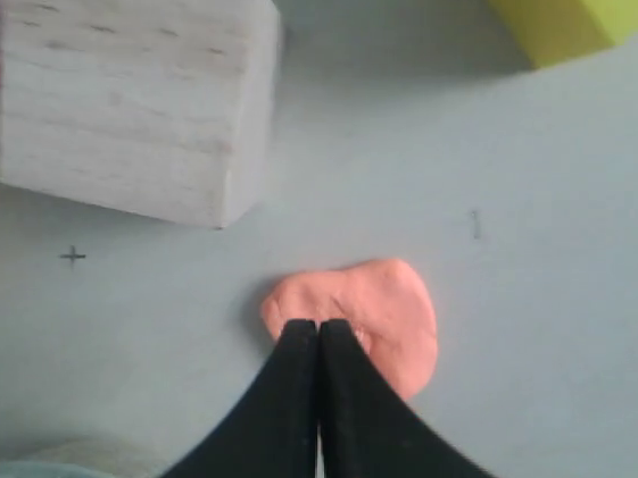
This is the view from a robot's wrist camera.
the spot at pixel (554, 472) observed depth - 22.1 centimeters
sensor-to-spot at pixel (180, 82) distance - 13.6 centimeters
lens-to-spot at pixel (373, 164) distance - 20.0 centimeters
